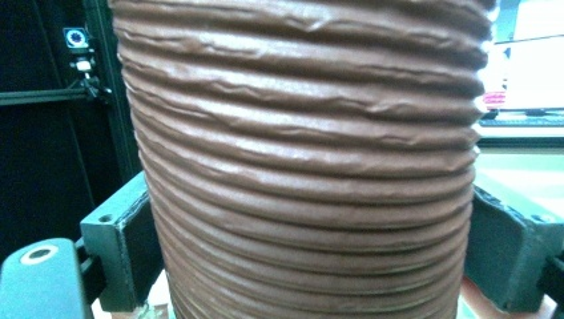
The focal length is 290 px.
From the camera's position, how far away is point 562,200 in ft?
4.147

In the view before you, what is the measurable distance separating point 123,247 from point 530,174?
166.9 cm

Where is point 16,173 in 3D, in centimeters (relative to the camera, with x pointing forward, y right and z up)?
(95.4, -87.9, -4.7)

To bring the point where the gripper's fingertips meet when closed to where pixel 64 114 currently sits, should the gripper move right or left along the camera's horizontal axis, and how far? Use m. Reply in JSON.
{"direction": "left", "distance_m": 0.826}

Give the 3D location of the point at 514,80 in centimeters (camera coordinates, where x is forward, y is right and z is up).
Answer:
(150.7, 122.3, 41.4)

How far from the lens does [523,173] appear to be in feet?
4.211

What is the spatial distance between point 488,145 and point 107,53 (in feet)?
5.346

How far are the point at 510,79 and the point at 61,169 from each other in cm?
212.6

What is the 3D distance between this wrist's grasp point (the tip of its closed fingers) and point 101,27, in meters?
1.302

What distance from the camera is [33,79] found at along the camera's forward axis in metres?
0.992

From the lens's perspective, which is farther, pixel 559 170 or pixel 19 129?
pixel 559 170

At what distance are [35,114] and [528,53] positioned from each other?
86.44 inches

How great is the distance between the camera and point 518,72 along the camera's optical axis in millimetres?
1493

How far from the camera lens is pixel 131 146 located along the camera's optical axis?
123.5 centimetres

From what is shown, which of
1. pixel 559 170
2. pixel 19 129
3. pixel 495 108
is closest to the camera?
pixel 19 129

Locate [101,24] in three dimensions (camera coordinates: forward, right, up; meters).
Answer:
(1.091, -0.682, 0.512)

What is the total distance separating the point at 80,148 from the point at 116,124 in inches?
6.33

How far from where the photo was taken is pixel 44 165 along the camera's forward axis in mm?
1028

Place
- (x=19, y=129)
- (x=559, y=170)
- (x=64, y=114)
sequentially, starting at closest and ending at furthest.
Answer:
(x=19, y=129) → (x=64, y=114) → (x=559, y=170)

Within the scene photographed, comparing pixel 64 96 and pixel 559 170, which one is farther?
pixel 559 170

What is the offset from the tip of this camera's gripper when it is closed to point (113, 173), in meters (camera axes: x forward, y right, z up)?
(1.150, -0.743, -0.056)

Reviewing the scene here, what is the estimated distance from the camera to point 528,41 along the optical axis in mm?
1445

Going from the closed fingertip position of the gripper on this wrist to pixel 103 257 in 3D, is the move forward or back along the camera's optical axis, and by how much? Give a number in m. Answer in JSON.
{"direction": "back", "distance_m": 0.050}

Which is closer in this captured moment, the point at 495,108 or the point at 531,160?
the point at 531,160

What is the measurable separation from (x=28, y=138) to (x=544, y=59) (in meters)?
2.278

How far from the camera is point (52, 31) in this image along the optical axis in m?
1.029

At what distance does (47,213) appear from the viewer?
103.7 centimetres
